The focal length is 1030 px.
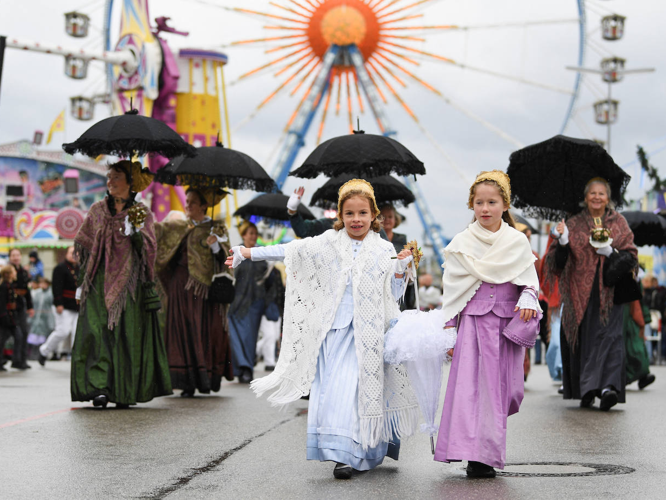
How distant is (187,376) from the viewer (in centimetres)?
995

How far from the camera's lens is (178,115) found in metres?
32.0

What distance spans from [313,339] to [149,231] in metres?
3.54

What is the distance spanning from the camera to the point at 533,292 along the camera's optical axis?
18.0 feet

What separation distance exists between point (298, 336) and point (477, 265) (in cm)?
107

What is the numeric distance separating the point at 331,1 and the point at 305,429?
910 inches

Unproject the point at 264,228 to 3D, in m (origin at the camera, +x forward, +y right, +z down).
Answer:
(30.91, -2.04, -0.63)

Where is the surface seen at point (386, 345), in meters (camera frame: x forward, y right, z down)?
(5.55, 0.29, 0.51)

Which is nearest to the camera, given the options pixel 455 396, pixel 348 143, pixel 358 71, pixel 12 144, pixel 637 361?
pixel 455 396

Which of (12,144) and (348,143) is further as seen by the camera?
(12,144)

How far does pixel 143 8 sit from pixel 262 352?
17.8 meters

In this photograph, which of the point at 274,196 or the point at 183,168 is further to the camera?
the point at 274,196

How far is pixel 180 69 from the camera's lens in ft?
105

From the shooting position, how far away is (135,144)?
8.88 metres

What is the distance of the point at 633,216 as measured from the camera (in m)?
13.7

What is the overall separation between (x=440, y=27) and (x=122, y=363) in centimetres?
2201

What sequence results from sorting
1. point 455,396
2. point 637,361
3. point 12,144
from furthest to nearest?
1. point 12,144
2. point 637,361
3. point 455,396

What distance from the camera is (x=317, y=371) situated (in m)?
5.68

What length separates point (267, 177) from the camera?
1010 centimetres

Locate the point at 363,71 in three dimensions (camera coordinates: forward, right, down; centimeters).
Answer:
(2890, 86, -499)

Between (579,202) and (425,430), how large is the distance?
459cm

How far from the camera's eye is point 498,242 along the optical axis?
18.4ft

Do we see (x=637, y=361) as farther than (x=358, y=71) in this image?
No
